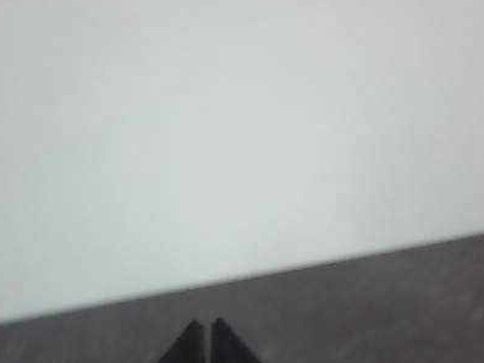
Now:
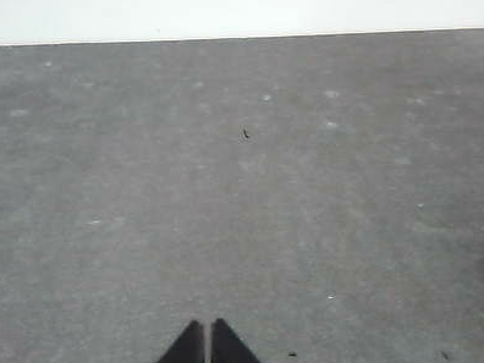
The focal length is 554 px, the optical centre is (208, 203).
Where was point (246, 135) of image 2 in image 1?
out of view
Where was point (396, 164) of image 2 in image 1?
out of view
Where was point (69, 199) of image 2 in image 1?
out of view
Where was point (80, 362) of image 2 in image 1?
out of view
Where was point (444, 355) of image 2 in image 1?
out of view
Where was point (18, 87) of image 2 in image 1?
out of view
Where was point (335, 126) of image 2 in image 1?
out of view
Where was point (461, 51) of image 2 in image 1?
[366, 287]
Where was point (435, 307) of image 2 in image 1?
out of view
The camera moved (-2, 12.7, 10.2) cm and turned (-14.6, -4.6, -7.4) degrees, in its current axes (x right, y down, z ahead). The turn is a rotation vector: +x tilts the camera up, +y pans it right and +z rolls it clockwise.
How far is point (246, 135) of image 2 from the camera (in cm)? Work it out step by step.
Same point in image 1: out of view, so can't triangulate
Estimated depth ≈ 47.4 cm
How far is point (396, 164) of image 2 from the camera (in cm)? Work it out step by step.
Same point in image 1: out of view, so can't triangulate
Estimated depth ≈ 42.4 cm
